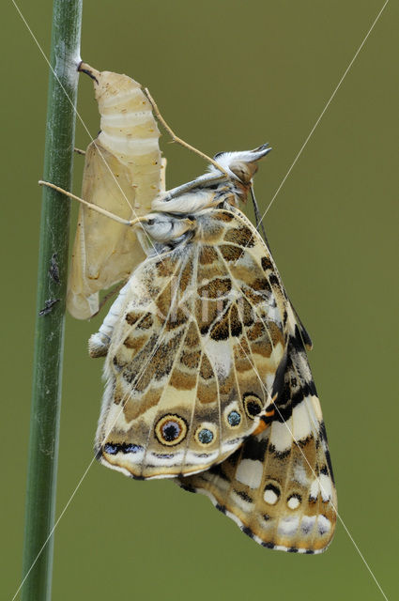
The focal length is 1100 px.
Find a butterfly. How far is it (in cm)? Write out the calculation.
Pixel: (216, 367)
Edges: (174, 190), (264, 545)
Size in the image = √((264 − 174)² + (545 − 190)²) = 366 px
True size ≈ 3.1 cm
Distance from the camera = focal length × true size ÷ size in the image = 1100 × 3.1 ÷ 366 = 9.3 cm
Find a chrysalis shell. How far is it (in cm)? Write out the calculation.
Pixel: (114, 190)
Edges: (89, 317), (132, 81)
Size in the image = √((132 − 89)² + (317 − 81)²) = 240 px
True size ≈ 2.1 cm
Distance from the camera = focal length × true size ÷ size in the image = 1100 × 2.1 ÷ 240 = 9.6 cm
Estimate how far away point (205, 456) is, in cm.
9.2
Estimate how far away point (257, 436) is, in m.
0.095
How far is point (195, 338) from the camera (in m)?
0.092
